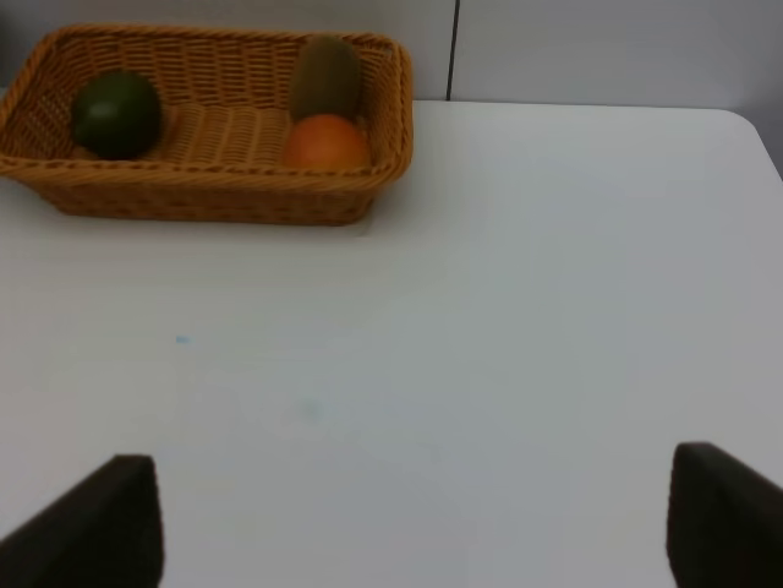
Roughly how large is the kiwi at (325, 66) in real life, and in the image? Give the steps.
Actual size ~ 6.6 cm
Edge pixels: (325, 36), (325, 113)
Apparent size = 113 - 36 = 77 px
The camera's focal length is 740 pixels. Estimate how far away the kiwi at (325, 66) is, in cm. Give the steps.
Depth = focal length * actual size / apparent size = 740 * 6.6 / 77 = 63.4 cm
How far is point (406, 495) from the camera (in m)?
0.414
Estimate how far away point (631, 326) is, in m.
0.512
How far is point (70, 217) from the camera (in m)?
0.559
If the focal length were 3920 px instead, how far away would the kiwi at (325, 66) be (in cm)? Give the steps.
Depth = focal length * actual size / apparent size = 3920 * 6.6 / 77 = 336.0 cm
